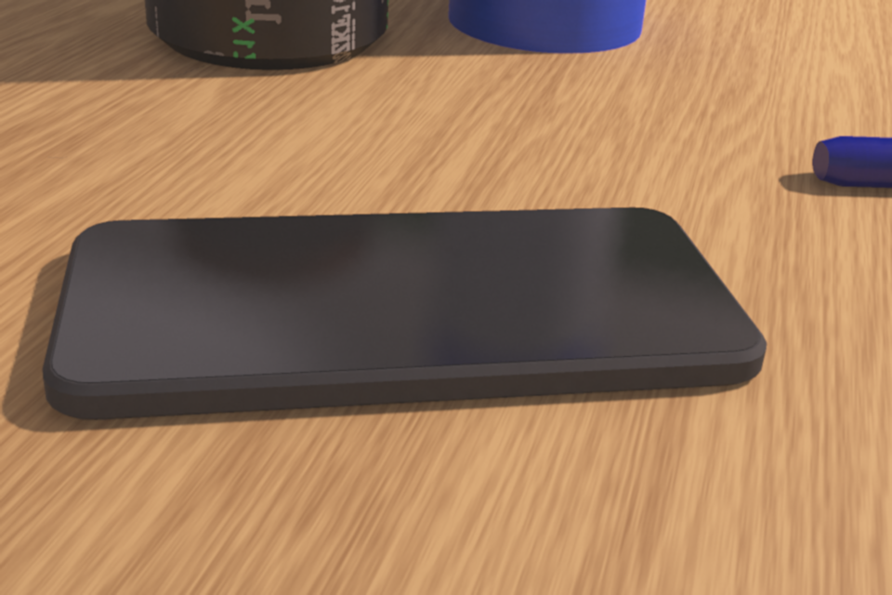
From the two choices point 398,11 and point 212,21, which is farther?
point 398,11

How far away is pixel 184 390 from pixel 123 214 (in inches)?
3.53

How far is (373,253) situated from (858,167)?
0.481 feet

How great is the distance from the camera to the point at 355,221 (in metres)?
0.269

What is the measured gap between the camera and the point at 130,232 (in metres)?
0.258

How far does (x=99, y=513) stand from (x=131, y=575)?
1.6 cm

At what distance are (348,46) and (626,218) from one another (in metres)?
0.146

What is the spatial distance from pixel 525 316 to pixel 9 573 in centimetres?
11.0

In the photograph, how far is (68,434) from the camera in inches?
8.15

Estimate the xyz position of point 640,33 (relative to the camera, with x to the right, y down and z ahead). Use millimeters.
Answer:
(75, -102, 438)

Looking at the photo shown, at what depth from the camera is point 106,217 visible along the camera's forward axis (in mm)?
282

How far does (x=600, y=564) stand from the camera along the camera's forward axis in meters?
0.186

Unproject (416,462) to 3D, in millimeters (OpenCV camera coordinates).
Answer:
(-5, 30, 206)

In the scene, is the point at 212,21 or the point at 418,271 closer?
the point at 418,271

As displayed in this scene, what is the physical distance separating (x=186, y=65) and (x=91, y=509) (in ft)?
0.731

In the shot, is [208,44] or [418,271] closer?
[418,271]

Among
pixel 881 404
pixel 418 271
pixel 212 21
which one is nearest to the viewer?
pixel 881 404

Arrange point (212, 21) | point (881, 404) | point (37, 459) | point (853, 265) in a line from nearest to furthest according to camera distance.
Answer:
point (37, 459), point (881, 404), point (853, 265), point (212, 21)

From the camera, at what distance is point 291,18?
0.367 meters

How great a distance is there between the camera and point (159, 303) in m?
0.232

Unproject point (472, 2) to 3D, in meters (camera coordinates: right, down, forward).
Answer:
(0.010, -0.109, 0.418)

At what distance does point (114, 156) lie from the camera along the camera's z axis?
31.4cm

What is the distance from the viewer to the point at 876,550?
0.192 m
